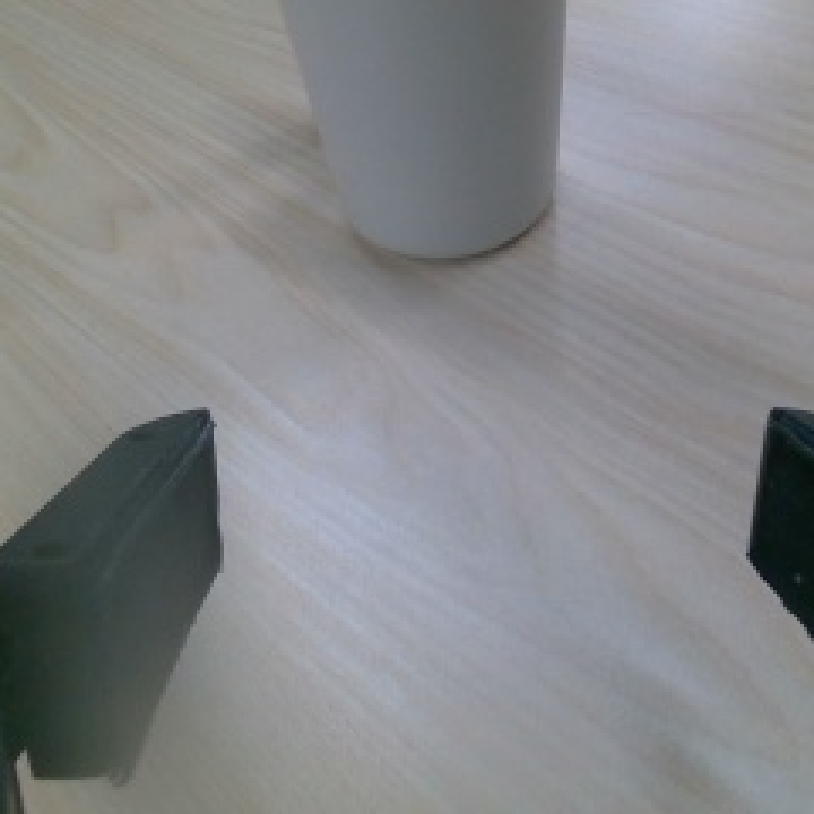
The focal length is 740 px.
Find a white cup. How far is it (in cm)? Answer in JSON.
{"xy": [432, 72], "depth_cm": 17.5}
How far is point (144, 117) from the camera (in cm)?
30.4
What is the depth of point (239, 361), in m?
0.21
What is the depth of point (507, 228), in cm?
21.8
